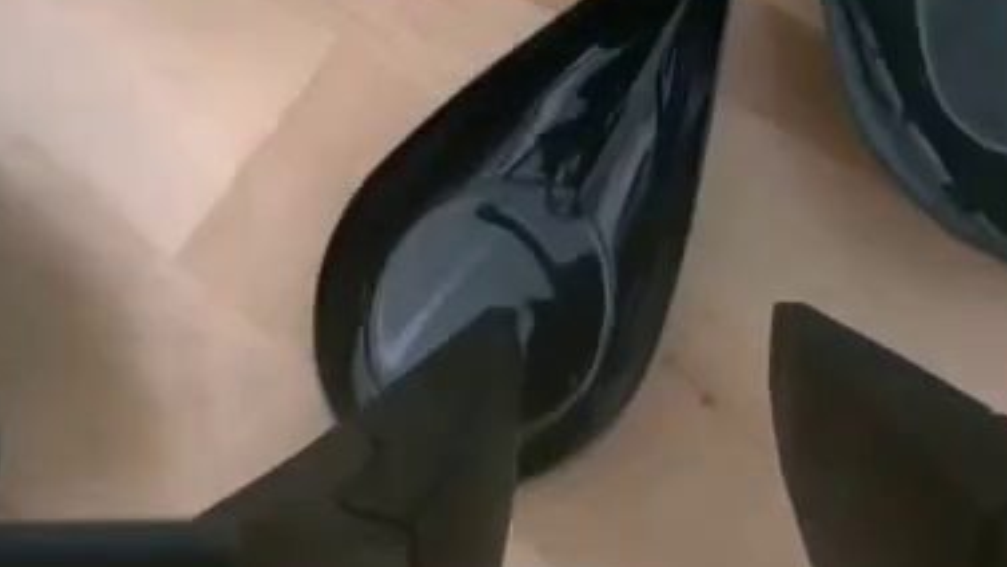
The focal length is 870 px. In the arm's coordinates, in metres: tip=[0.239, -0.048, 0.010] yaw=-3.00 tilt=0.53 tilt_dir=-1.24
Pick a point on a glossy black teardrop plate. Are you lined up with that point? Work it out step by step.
Glossy black teardrop plate: pixel (519, 212)
Going straight down, the gripper lands at: (656, 339)
Error right in the image ≈ -0.020 m
Error up in the image ≈ 0.019 m
Image right, in the arm's axes = (cos(yaw), sin(yaw)) = (cos(-3.00), sin(-3.00)) = (-0.990, -0.141)
Image up, in the arm's axes = (-sin(yaw), cos(yaw)) = (0.141, -0.990)
Move = error right × image right + error up × image up = -0.020 × (-0.990, -0.141) + 0.019 × (0.141, -0.990) = (0.022, -0.016) m
Target = tip + move = (0.239, -0.048) + (0.022, -0.016) = (0.261, -0.064) m
Length of the move = √(0.022² + (-0.016)²) = 0.027 m
Lined up (within 0.02 m)? 0.027 ≥ 0.02, so no
